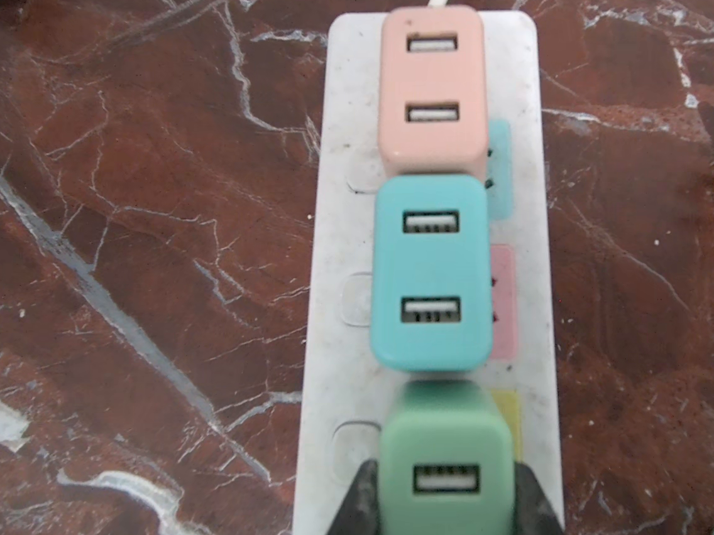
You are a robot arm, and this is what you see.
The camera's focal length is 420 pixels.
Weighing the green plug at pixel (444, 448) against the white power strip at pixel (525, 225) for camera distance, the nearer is the green plug.
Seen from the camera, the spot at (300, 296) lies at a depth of 17.6 centimetres.
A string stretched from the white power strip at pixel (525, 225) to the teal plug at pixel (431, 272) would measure 6.0 centimetres.
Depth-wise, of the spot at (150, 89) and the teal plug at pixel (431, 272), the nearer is the teal plug at pixel (431, 272).
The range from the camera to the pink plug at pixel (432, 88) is 9.6 centimetres.
